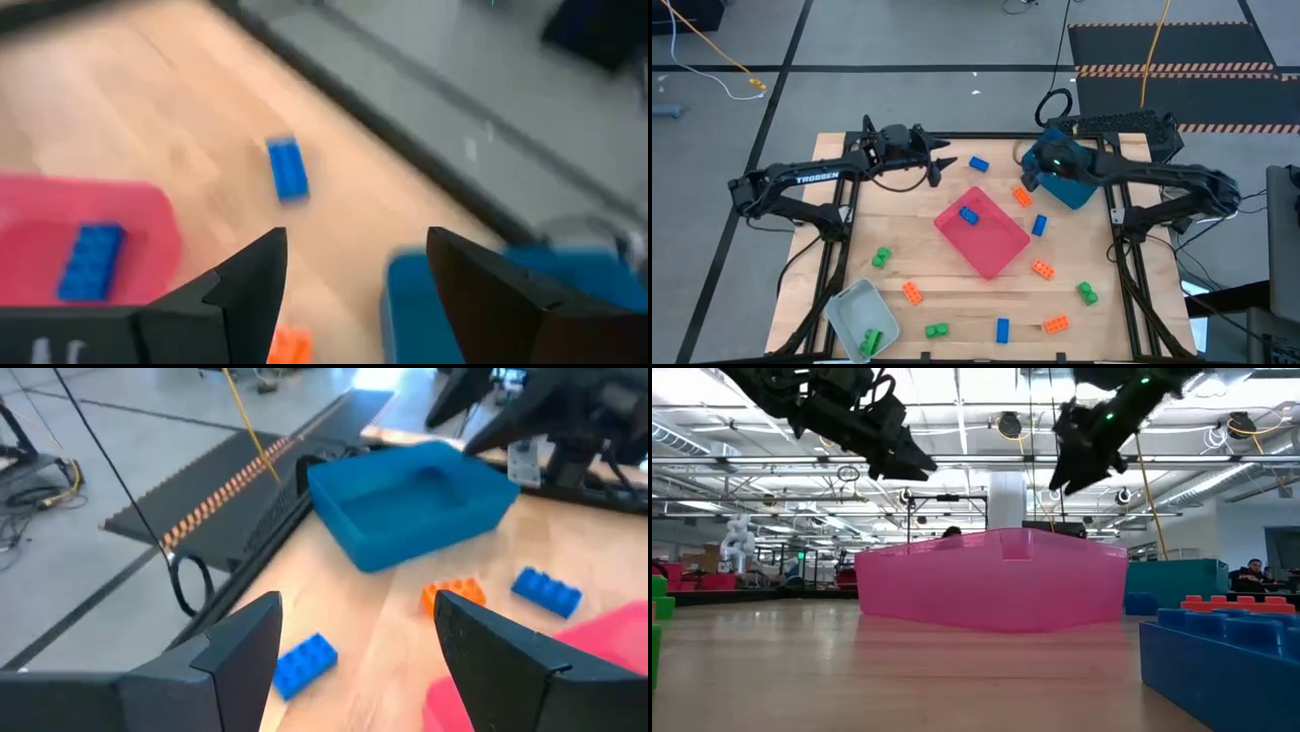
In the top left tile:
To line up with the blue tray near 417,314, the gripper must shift right.
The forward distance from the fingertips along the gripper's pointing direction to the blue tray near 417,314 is 0.12 metres.
